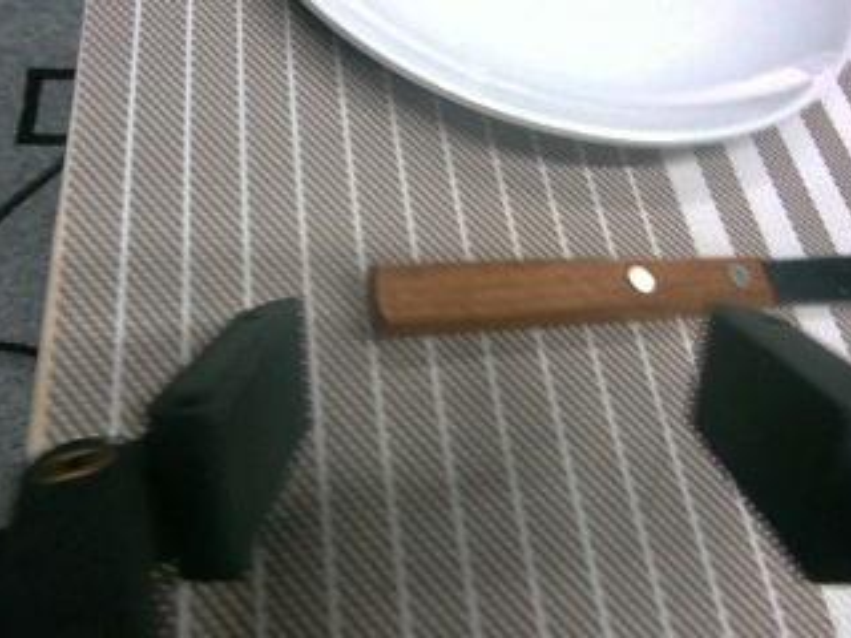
Operator: How long would a straight line from the rounded brown wooden utensil handle at (485, 296) to the white plate at (623, 73) be?
Robot: 9.8 cm
Operator: To pick up the rounded brown wooden utensil handle at (485, 296), how wide is it across?
Robot: 1.4 cm
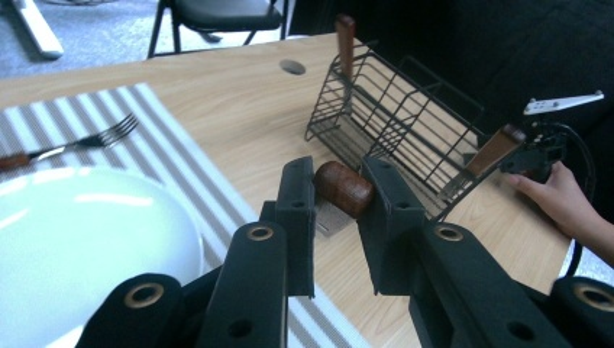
Operator: How long would a straight line from the rounded brown wooden utensil handle at (342, 186) to the white plate at (96, 228) be?
Robot: 28.0 cm
